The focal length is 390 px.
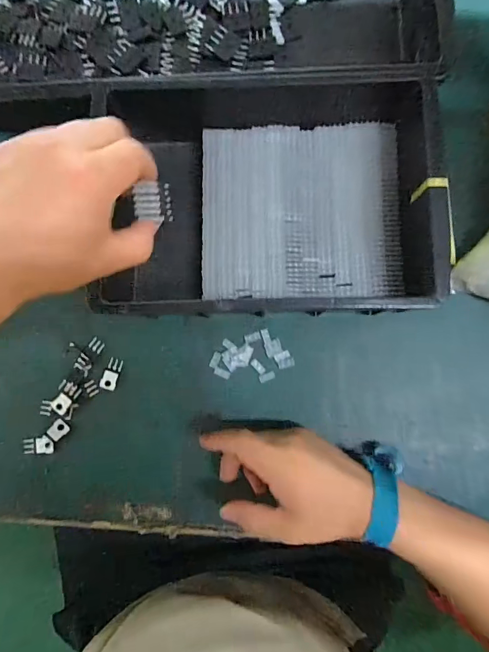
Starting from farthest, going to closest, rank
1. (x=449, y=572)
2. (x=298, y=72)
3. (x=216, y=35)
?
(x=216, y=35), (x=298, y=72), (x=449, y=572)

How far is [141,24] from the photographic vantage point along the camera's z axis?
416mm

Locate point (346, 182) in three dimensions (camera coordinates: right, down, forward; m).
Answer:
(0.099, -0.139, 0.375)

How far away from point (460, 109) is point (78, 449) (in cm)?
52.2

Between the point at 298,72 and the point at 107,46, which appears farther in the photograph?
the point at 107,46

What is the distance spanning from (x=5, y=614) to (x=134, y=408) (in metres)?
0.29

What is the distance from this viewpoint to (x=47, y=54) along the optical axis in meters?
0.42

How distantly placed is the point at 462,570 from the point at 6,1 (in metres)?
0.71

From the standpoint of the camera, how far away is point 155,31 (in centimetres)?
41.4

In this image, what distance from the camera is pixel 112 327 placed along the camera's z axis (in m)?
0.39

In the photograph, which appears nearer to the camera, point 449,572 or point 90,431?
point 449,572

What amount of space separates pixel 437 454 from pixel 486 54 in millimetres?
386

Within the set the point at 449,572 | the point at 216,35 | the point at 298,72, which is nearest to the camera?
the point at 449,572

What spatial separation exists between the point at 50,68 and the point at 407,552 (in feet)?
1.94

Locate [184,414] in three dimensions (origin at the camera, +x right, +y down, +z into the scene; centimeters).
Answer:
(-6.0, 8.9, 38.8)

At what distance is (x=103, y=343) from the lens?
39.3cm

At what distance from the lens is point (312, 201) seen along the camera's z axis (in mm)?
375

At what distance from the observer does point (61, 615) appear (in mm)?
479

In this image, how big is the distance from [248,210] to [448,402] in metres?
0.27

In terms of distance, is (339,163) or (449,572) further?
(339,163)

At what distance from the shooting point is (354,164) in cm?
37.6

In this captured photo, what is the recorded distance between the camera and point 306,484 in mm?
305

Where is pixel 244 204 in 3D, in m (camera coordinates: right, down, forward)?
(0.000, -0.117, 0.374)
